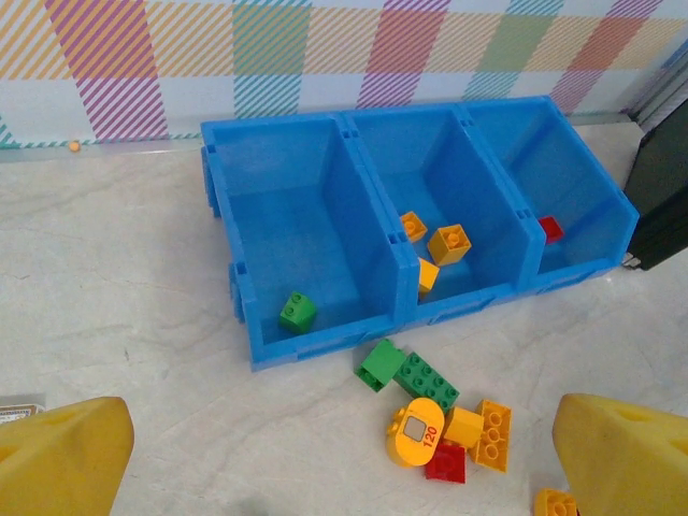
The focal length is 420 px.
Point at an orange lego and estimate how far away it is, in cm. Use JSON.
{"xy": [447, 246], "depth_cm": 49.3}
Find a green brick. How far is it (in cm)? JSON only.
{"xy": [385, 359], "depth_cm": 42.2}
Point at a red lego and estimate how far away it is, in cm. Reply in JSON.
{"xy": [445, 467], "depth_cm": 39.5}
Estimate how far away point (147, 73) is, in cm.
48.3
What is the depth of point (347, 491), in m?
0.384
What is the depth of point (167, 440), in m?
0.376
